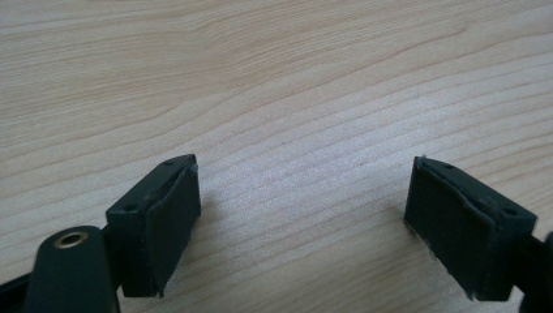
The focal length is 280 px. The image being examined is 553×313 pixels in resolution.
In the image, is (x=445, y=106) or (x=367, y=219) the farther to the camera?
(x=445, y=106)

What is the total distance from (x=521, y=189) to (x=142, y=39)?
190mm

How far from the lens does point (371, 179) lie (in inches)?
4.61

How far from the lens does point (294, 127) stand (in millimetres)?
127

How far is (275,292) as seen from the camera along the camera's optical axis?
0.10 meters

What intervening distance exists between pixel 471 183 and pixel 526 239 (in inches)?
0.64

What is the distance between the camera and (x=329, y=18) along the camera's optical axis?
0.16 meters

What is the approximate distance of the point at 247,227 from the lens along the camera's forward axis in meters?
0.11

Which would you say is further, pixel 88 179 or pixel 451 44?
pixel 451 44

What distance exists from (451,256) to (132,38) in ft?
0.56

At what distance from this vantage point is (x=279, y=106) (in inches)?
5.19

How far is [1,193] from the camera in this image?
4.39 inches

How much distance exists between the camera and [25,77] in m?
0.14

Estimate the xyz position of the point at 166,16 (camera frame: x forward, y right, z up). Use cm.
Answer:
(15.9, -6.2, 7.9)

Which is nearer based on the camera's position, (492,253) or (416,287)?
(492,253)

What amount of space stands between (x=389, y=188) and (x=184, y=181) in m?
0.08

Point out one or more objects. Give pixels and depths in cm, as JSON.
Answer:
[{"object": "desk", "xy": [274, 78], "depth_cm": 13.9}]

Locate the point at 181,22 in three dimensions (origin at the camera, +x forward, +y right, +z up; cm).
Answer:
(15.6, -5.3, 7.4)
